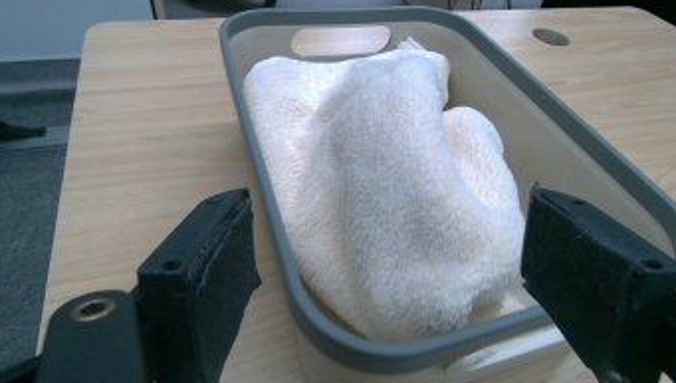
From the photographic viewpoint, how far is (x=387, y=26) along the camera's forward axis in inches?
13.76

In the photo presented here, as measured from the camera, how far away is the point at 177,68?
1.354 ft

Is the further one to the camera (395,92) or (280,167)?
(280,167)

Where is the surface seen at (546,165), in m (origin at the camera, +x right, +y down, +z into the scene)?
(0.136, -0.017, 0.278)

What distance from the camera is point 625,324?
6.9cm

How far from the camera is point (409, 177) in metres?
0.177

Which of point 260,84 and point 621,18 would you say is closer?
point 260,84

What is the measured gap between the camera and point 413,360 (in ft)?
0.469

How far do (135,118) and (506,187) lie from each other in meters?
0.293

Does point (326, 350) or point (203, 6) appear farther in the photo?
point (203, 6)

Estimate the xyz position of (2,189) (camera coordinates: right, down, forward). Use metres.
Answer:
(-0.810, -0.005, 1.046)

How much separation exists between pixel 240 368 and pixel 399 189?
0.126 m

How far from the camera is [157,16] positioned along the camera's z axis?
134.7 centimetres

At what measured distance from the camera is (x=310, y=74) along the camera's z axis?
0.981 ft

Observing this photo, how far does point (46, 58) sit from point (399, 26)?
1404 mm

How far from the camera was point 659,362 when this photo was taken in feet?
0.225

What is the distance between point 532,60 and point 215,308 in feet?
1.725

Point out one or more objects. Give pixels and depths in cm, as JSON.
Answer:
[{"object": "grey basket", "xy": [607, 181], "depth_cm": 23.8}]
